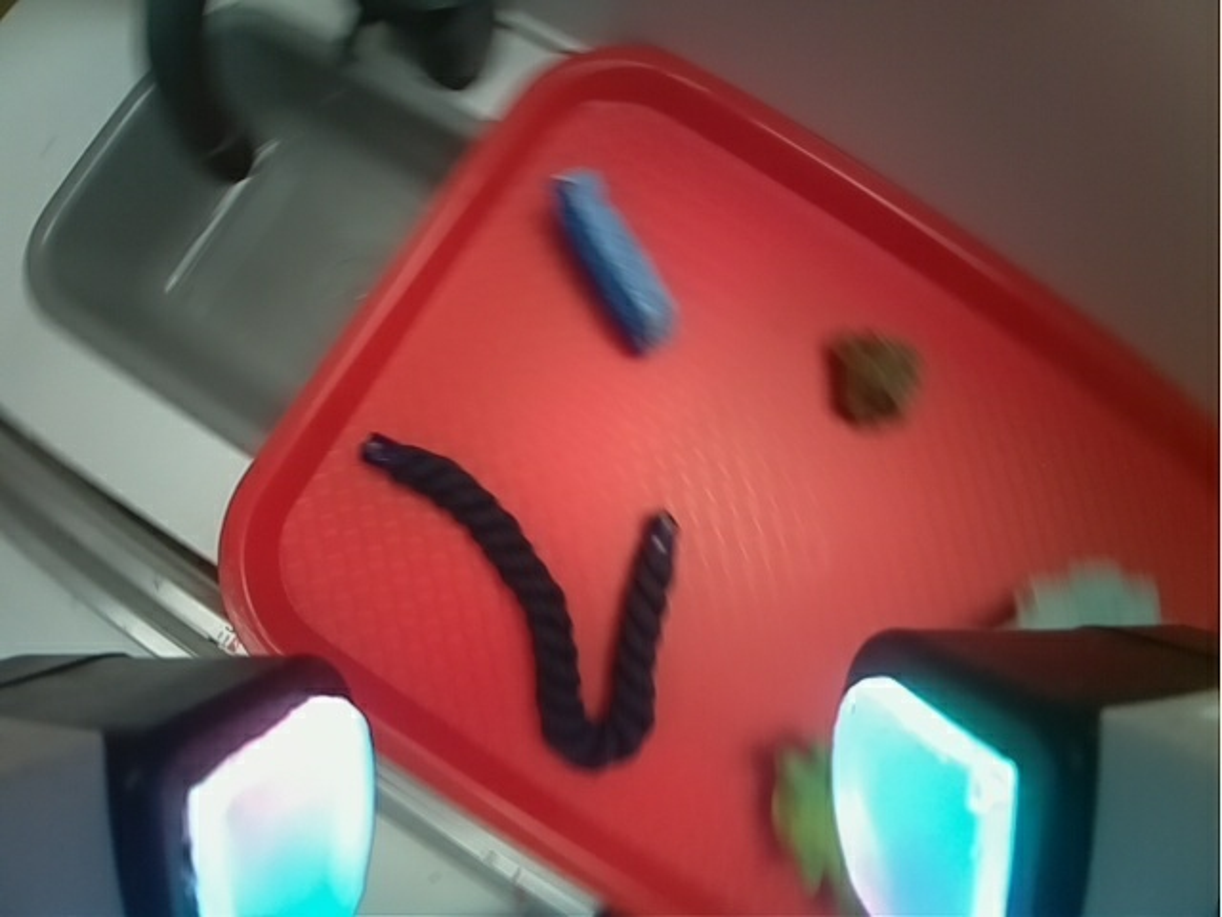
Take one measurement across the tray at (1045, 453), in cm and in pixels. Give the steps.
True size ≈ 33.3 cm
Edges: (525, 845), (953, 229)
Apparent size = √((953 − 525)² + (845 − 229)²) = 750 px
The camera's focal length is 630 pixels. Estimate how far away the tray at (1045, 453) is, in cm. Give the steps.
Depth = focal length × true size / apparent size = 630 × 33.3 / 750 = 28.0 cm
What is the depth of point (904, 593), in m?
0.283
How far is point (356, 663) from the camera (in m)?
0.262
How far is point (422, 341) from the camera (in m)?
0.281
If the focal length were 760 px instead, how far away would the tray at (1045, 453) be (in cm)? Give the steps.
Depth = focal length × true size / apparent size = 760 × 33.3 / 750 = 33.7 cm
